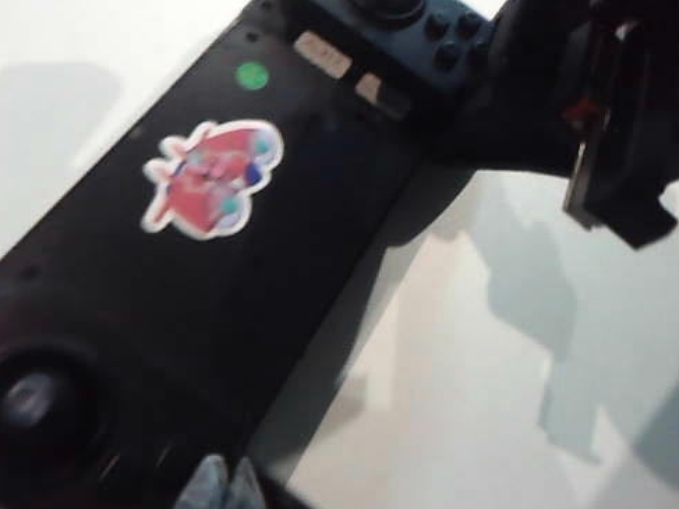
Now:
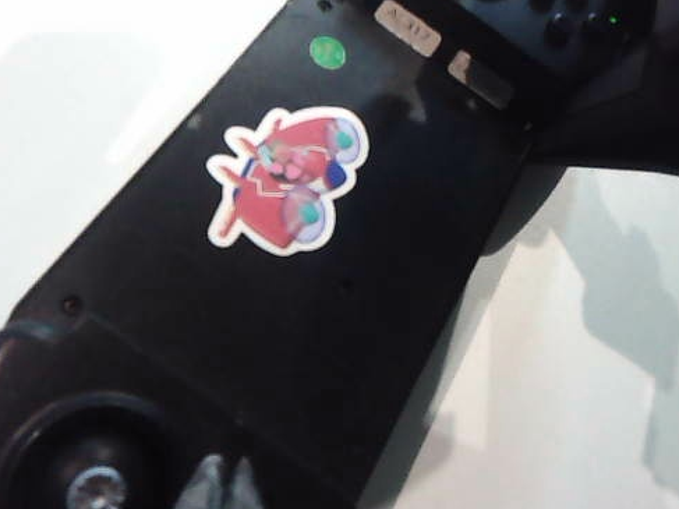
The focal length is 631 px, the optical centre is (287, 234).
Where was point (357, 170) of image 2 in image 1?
[272, 171]
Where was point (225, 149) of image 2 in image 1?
[161, 154]
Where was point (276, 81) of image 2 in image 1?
[207, 99]
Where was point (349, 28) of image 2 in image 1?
[272, 55]
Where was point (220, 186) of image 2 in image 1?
[155, 183]
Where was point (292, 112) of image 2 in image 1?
[219, 124]
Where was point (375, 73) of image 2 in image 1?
[292, 92]
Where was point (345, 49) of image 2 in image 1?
[267, 72]
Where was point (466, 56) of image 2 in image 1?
[372, 77]
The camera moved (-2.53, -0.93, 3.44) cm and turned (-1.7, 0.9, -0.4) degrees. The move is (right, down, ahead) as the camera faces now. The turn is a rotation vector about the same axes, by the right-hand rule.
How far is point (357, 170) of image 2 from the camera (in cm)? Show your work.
Same point in image 1: (272, 171)
Lens distortion: small
Without the rotation = (272, 171) rotated by (1.7, -0.9, 0.4) degrees = (263, 152)
Parallax in x = 263 − 357 = -94 px
Pixels from centre = 263 − 287 = -24 px
Depth = (focal length × move right − pixels from centre × move ahead) / parallax = (631 × (-2.53) − (-24) × 3.44) / (-94) = (-1596.43 − (-82.56)) / (-94) = -1513.87 / (-94) = 16.1 cm
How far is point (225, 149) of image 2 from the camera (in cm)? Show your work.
Same point in image 1: (161, 154)
Lens distortion: small
Without the rotation = (161, 154) rotated by (1.7, -0.9, 0.4) degrees = (151, 134)
Parallax in x = 151 − 225 = -74 px
Pixels from centre = 151 − 287 = -136 px
Depth = (focal length × move right − pixels from centre × move ahead) / parallax = (631 × (-2.53) − (-136) × 3.44) / (-74) = (-1596.43 − (-467.84)) / (-74) = -1128.59 / (-74) = 15.3 cm
